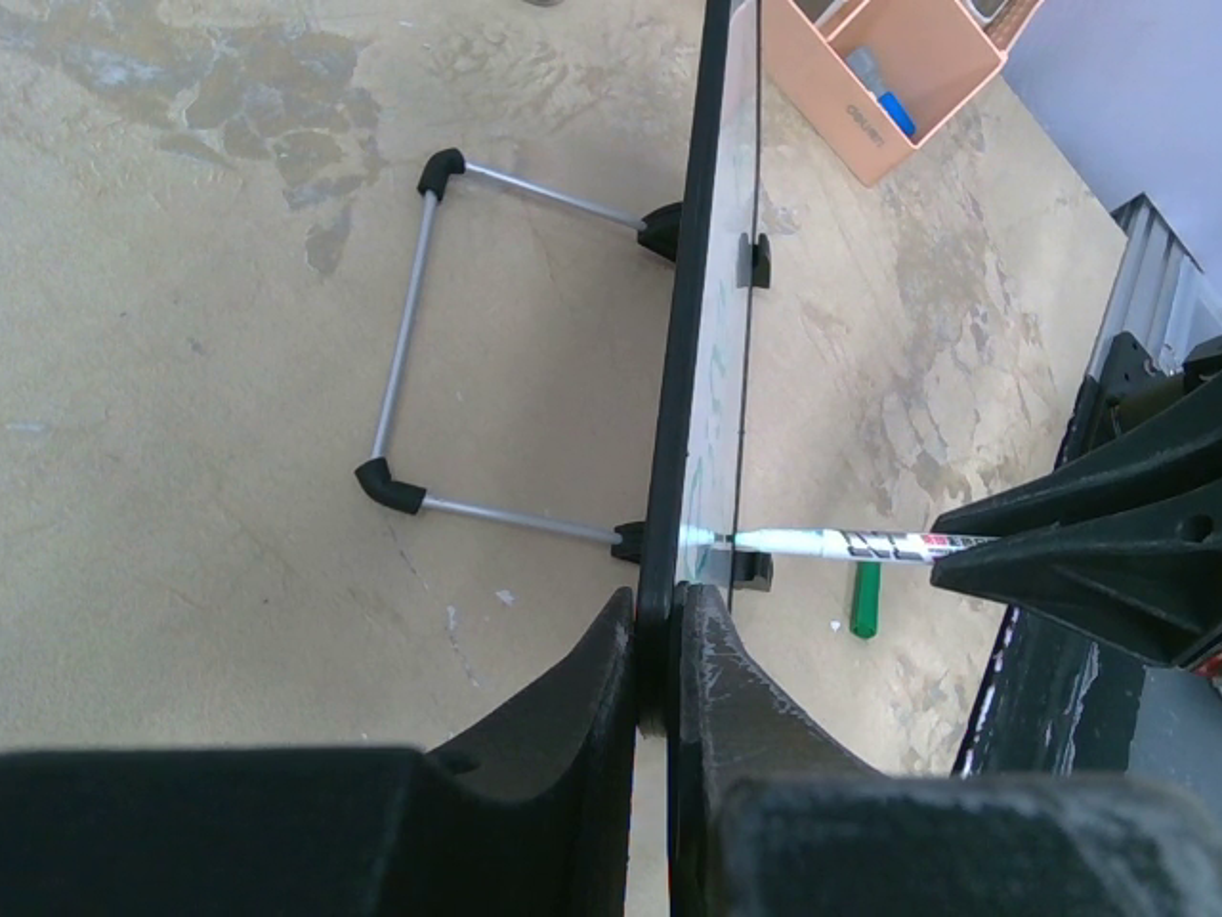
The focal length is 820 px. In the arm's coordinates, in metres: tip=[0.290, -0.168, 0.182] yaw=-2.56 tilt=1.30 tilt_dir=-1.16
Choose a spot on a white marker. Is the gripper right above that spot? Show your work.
White marker: at (818, 543)
Spot straight below the gripper: (432, 711)
Error right in the picture ~ 0.094 m
Error up in the picture ~ 0.051 m
Picture right, in the arm's axes = (cos(yaw), sin(yaw)) = (cos(-2.56), sin(-2.56)) = (-0.836, -0.549)
Picture up, in the arm's axes = (-sin(yaw), cos(yaw)) = (0.549, -0.836)
Move = error right * picture right + error up * picture up = 0.094 * (-0.836, -0.549) + 0.051 * (0.549, -0.836) = (-0.051, -0.094) m
New position = tip + move = (0.290, -0.168) + (-0.051, -0.094) = (0.239, -0.262) m
Length of the move = sqrt((-0.051)**2 + (-0.094)**2) = 0.107 m
Lined up (within 0.02 m)? 0.107 >= 0.02, so no
